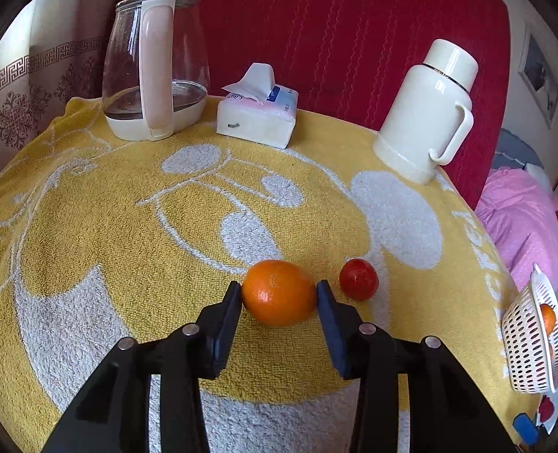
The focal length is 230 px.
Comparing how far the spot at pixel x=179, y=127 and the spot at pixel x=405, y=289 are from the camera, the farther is the spot at pixel x=179, y=127.
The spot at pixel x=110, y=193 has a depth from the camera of 0.155 metres.
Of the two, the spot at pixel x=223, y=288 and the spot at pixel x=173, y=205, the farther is the spot at pixel x=173, y=205.
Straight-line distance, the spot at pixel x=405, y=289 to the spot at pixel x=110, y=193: 0.268 metres.
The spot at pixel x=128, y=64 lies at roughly 0.155 metres from the camera.
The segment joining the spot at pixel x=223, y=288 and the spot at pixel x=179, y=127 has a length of 0.211 metres.
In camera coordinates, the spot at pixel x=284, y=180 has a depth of 0.213 metres.
